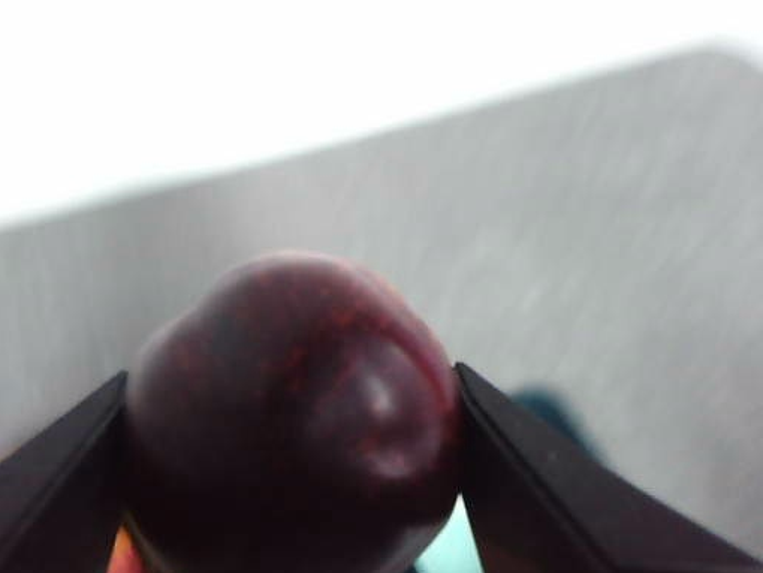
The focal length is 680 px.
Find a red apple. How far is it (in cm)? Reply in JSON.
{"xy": [292, 409], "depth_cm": 9.3}
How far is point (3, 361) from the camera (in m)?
0.611
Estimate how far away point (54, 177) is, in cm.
68.5
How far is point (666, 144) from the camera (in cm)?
83.9
